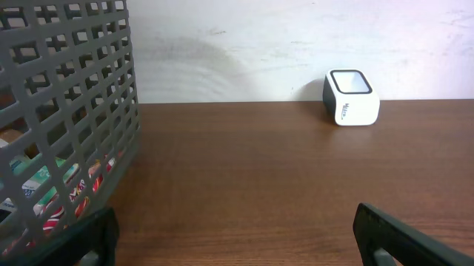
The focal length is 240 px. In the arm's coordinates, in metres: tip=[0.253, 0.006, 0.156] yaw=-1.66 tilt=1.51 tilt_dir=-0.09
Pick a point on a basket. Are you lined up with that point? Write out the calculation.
Basket: pixel (67, 111)
Where the gripper would land, going straight down: below the picture
Gap right in the picture ≈ -0.159 m
Gap up in the picture ≈ 0.135 m
Picture right, in the arm's axes = (cos(yaw), sin(yaw)) = (cos(-1.66), sin(-1.66)) = (-0.089, -0.996)
Picture up, in the arm's axes = (-sin(yaw), cos(yaw)) = (0.996, -0.089)
Move = gap right × picture right + gap up × picture up = -0.159 × (-0.089, -0.996) + 0.135 × (0.996, -0.089) = (0.149, 0.146) m
New position = tip + move = (0.253, 0.006) + (0.149, 0.146) = (0.402, 0.152) m
Length of the move = √(0.149² + 0.146²) = 0.209 m
Lined up (within 0.02 m)? 0.209 ≥ 0.02, so no
